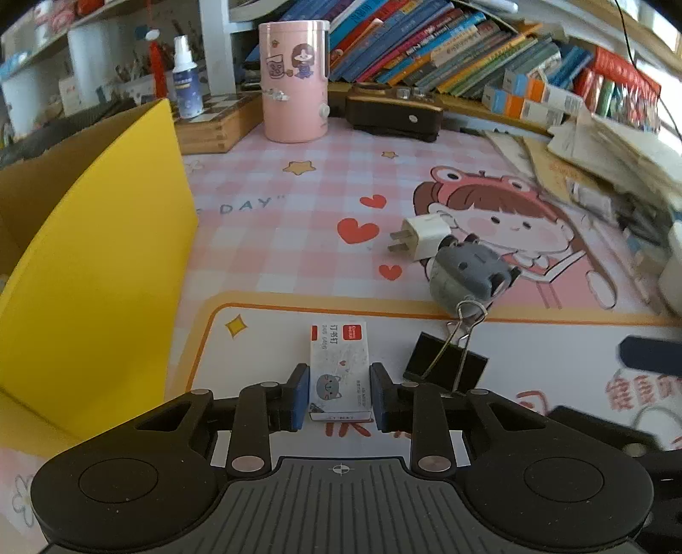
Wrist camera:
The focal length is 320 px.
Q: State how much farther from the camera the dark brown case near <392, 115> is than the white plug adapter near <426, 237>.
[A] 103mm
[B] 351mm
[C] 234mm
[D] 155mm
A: [D]
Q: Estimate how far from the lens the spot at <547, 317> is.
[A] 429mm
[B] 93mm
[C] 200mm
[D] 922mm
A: [C]
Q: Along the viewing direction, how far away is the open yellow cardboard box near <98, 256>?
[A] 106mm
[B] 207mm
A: [A]
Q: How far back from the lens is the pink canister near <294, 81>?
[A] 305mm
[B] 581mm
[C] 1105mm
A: [A]
